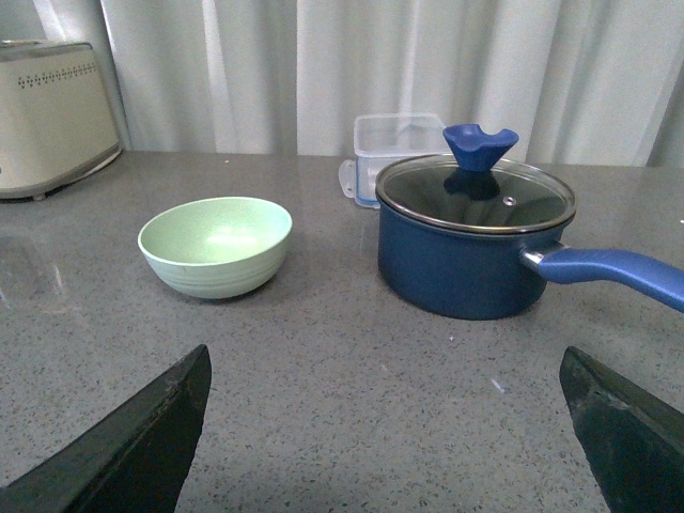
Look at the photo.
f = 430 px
Question: To centre the long handle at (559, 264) in a zoomed-in view, which direction should the image itself be dragged, right or left?
Answer: Left.

Question: Which answer, left or right, is the true side of the gripper where the long handle sits in the camera view?
Answer: Right.

